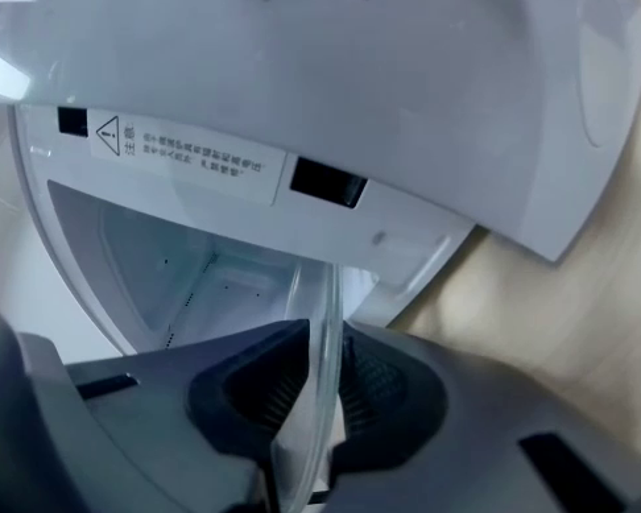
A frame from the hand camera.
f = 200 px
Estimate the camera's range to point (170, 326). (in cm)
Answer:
27.6 centimetres
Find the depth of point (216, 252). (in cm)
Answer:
41.6 centimetres
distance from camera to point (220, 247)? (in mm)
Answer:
412 millimetres
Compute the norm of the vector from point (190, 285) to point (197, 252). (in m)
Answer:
0.064 metres
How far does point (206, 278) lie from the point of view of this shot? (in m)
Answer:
0.375 metres
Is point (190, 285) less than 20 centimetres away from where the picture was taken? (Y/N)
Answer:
N
